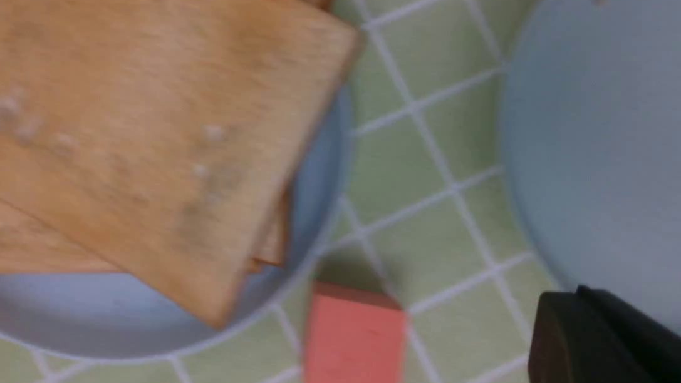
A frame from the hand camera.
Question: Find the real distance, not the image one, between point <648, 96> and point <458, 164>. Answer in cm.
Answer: around 9.5 centimeters

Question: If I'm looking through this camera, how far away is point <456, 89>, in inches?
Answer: around 10.0 inches

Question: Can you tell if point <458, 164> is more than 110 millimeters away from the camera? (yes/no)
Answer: yes

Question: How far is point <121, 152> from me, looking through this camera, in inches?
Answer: around 8.0 inches

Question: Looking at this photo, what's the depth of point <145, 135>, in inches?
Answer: around 8.0 inches

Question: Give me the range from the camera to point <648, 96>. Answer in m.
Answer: around 0.259 meters

